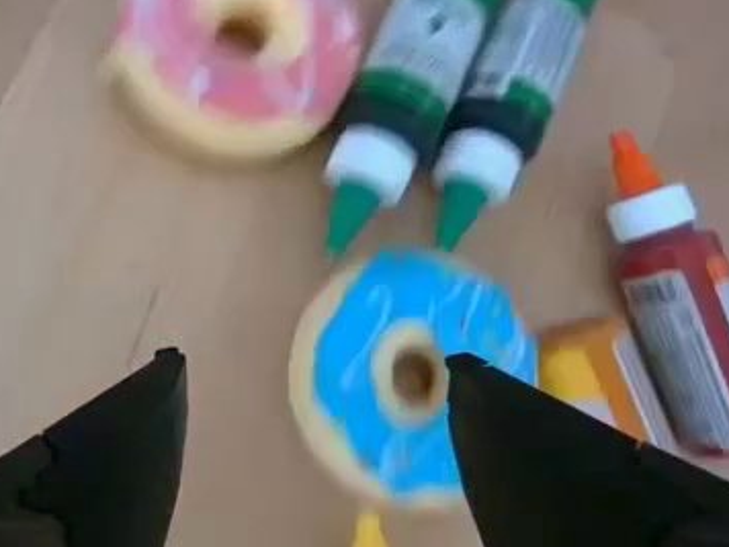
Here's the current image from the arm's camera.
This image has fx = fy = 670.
the blue donut at column 406, row 380 camera distance: 20.9 cm
3D dist the blue donut at column 406, row 380 to the spot at column 7, row 66: 16.9 cm
the spot at column 461, row 525 depth estimate: 24.1 cm
the spot at column 29, row 371 or the spot at column 678, row 371 in front: the spot at column 29, row 371
3D dist the spot at column 461, row 525 to the spot at column 29, row 371: 15.6 cm
more distant: the spot at column 99, row 492 or the spot at column 529, row 207: the spot at column 529, row 207
the spot at column 7, row 66 distance from viewpoint: 20.8 cm
the spot at column 193, row 234 distance from lens: 22.2 cm
